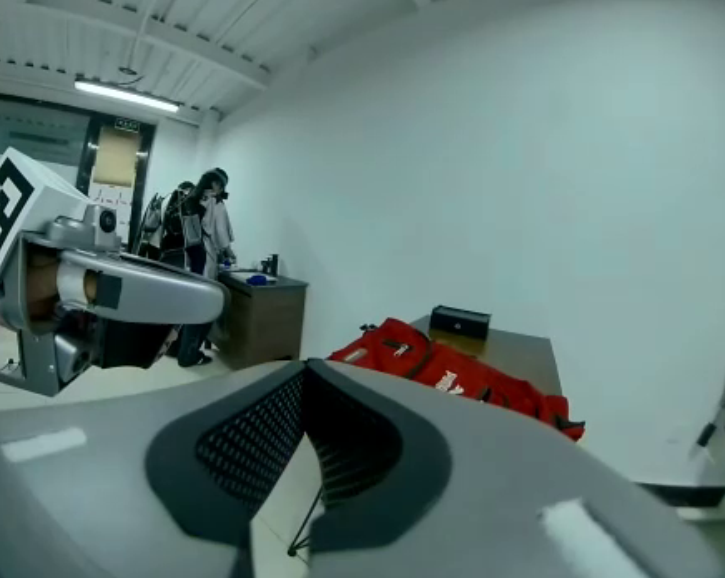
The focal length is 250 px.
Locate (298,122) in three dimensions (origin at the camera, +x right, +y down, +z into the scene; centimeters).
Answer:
(-51.4, -144.3, 182.6)

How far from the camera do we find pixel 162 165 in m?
2.783

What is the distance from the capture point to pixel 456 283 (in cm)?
126.9

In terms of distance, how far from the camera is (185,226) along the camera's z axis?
1.343 m

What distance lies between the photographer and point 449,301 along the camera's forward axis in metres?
1.297

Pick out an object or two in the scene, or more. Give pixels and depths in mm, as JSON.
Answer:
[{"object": "backpack", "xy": [459, 369], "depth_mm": 515}]

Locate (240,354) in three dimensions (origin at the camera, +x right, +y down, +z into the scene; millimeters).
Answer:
(-839, 490, 1645)

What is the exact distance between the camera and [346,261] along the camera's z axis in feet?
5.434

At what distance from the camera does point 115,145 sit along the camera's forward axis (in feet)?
7.181

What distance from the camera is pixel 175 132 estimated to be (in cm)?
275.4

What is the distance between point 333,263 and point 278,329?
0.621m

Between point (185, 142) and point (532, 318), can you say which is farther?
point (185, 142)

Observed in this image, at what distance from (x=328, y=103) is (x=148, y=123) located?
128.19 inches

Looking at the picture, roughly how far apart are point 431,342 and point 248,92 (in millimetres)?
3459

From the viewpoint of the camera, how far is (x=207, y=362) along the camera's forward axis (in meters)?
1.740

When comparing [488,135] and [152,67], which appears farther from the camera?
[152,67]

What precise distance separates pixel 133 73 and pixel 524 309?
374.7 cm

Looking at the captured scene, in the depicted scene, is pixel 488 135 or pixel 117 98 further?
pixel 117 98
